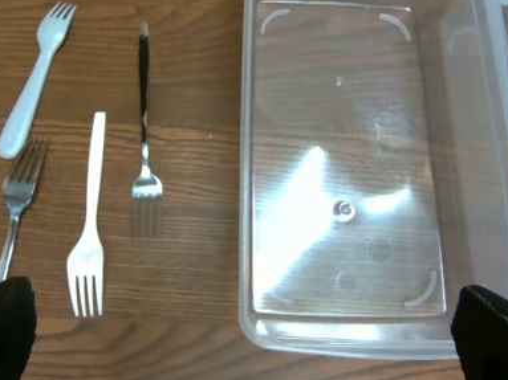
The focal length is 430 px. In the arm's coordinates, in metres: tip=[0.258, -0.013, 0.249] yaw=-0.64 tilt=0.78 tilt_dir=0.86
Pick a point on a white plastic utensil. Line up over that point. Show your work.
White plastic utensil: pixel (55, 24)
Going straight down, the gripper lands at: (223, 293)
Offset right in the picture ≈ -0.161 m
Offset up in the picture ≈ 0.234 m
Picture right, in the arm's axes = (cos(yaw), sin(yaw)) = (cos(-0.64), sin(-0.64)) = (0.802, -0.597)
Picture up, in the arm's axes = (-sin(yaw), cos(yaw)) = (0.597, 0.802)
Move = offset right × picture right + offset up × picture up = -0.161 × (0.802, -0.597) + 0.234 × (0.597, 0.802) = (0.011, 0.284) m
Target = tip + move = (0.258, -0.013) + (0.011, 0.284) = (0.269, 0.271) m
Distance to move = √(0.011² + 0.284²) = 0.284 m
Already lined up (within 0.02 m)? 0.284 ≥ 0.02, so no
